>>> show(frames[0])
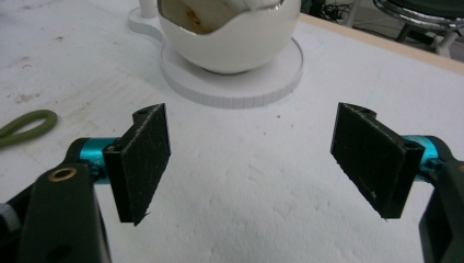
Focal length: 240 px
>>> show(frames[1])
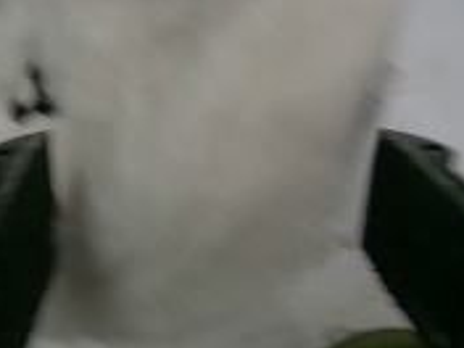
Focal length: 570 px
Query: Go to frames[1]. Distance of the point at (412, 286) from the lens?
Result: 10.0 cm
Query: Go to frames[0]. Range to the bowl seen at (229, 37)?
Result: 18.4 cm
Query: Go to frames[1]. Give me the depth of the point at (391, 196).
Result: 10.8 cm
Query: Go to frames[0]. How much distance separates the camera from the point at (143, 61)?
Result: 27.7 cm
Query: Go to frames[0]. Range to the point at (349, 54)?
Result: 30.5 cm
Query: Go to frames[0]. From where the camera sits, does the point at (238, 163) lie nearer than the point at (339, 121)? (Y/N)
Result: N
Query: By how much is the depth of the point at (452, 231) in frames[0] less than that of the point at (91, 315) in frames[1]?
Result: 7.7 cm
